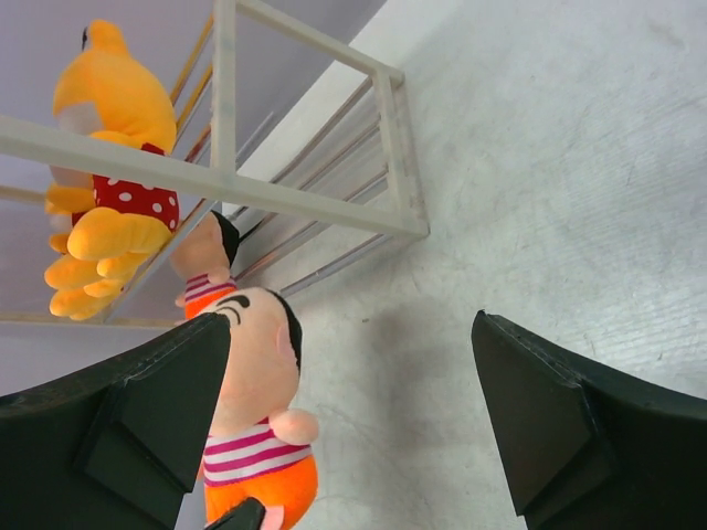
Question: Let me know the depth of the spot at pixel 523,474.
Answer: 0.108 meters

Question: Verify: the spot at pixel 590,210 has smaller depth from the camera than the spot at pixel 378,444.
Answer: Yes

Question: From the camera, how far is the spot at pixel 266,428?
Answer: 0.293 meters

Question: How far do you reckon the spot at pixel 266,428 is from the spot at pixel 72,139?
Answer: 0.211 meters

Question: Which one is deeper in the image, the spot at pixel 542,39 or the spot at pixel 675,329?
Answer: The spot at pixel 542,39

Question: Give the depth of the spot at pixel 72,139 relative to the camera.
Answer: 0.235 meters

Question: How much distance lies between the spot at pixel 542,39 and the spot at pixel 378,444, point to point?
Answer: 0.368 meters

